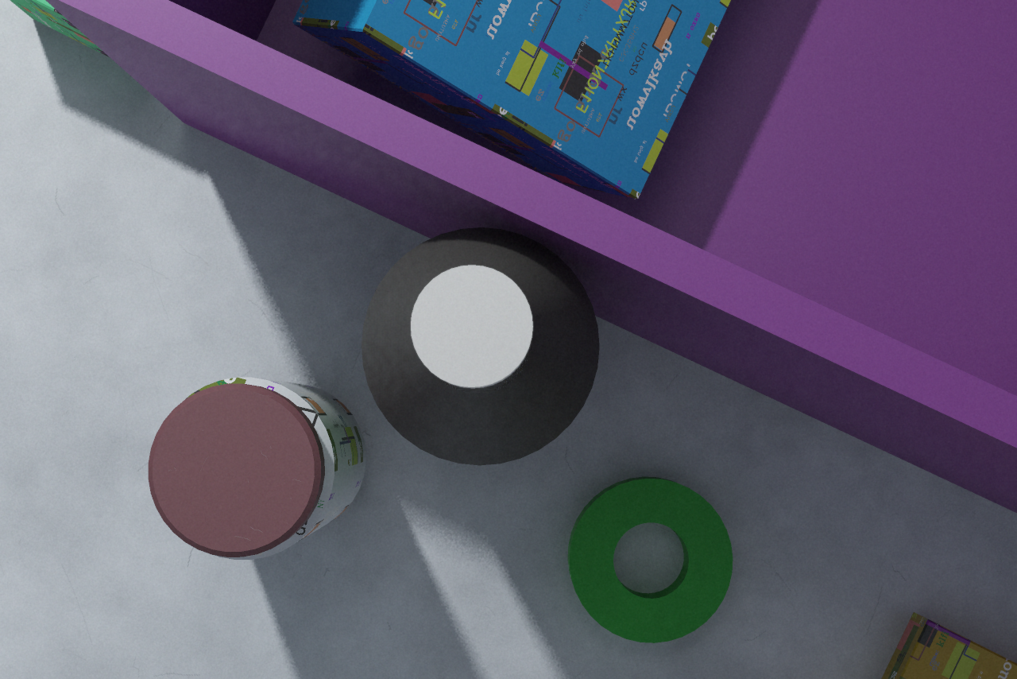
Of the jar @ [254, 466] and the surface at [904, 310], the camera is farther from the surface at [904, 310].
Measured in 3D, the distance from the bottle @ [480, 346] to the jar @ [254, 466] is 6.9 inches.
In this image, the depth of the surface at [114, 457] is roughly 26.8 inches.
By my estimate, the bottle @ [480, 346] is 15.0 inches from the camera.
Between the surface at [579, 296] and the surface at [481, 13], the nearer to the camera turns out to be the surface at [579, 296].
By my estimate, the surface at [714, 567] is 25.9 inches from the camera.
The estimated depth of the surface at [288, 564] from the camera is 26.7 inches.
The distance from the surface at [114, 457] to the surface at [579, 296] is 11.0 inches.
